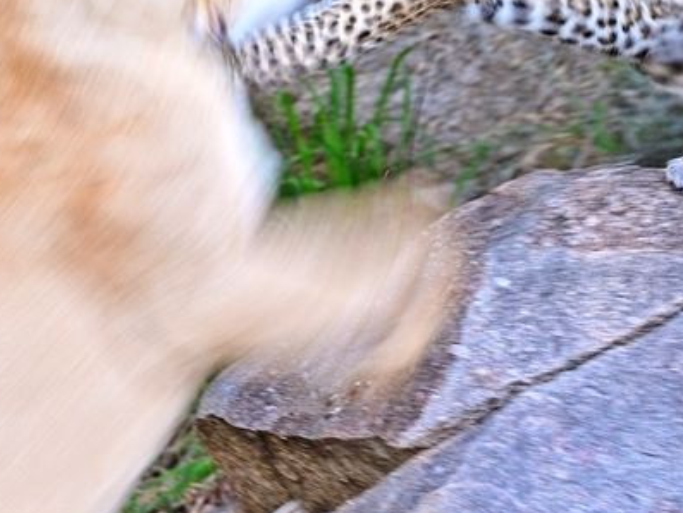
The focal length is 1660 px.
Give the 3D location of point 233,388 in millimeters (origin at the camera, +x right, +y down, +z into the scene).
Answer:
(-299, 363, 4575)

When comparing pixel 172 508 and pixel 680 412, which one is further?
pixel 172 508

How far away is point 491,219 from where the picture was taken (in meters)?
4.59

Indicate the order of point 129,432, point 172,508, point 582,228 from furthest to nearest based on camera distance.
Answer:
point 172,508, point 582,228, point 129,432

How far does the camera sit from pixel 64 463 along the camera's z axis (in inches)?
141

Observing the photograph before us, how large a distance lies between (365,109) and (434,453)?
8.68ft

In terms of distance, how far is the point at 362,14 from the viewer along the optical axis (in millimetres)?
4933

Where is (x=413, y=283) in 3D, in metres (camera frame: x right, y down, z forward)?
(0.18, 0.07, 4.20)

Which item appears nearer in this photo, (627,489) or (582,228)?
(627,489)

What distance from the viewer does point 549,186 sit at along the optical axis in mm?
4647

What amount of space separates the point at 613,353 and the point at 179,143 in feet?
3.88

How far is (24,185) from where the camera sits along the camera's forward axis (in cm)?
370

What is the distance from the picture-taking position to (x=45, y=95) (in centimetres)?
377

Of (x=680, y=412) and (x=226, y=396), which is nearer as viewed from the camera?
(x=680, y=412)

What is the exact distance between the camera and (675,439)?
378 cm

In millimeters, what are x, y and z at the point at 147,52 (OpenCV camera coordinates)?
(-448, -470, 3803)

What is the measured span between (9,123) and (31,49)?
0.58 feet

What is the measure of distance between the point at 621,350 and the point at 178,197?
1.16 m

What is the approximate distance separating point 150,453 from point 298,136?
8.97ft

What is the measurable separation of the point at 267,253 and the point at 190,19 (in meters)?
0.58

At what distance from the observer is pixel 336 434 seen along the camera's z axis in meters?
4.19

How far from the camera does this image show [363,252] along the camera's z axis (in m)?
4.13

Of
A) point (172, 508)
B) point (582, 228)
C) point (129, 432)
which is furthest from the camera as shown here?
point (172, 508)
